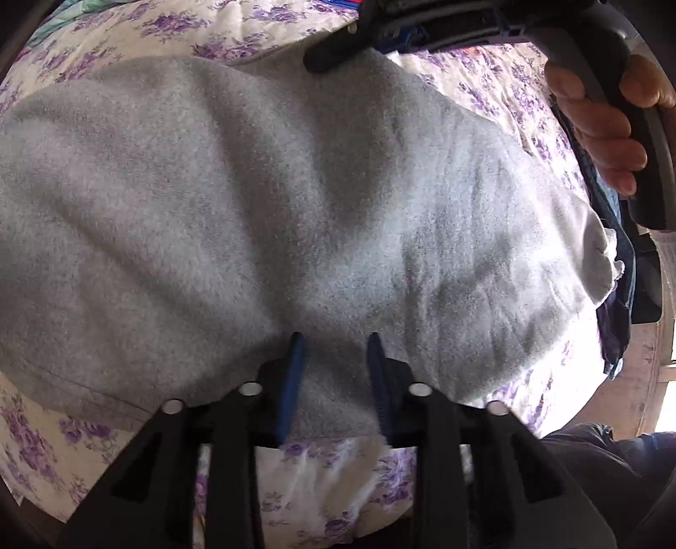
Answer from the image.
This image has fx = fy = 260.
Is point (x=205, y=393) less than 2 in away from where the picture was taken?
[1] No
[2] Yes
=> 1
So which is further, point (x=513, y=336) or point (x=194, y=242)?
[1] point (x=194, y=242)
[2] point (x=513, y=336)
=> 2
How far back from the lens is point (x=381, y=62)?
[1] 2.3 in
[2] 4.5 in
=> 2
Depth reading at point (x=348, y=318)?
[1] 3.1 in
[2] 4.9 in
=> 2
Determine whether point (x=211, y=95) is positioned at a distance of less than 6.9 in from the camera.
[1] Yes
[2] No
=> 1
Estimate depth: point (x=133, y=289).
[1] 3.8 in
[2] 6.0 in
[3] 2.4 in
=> 1
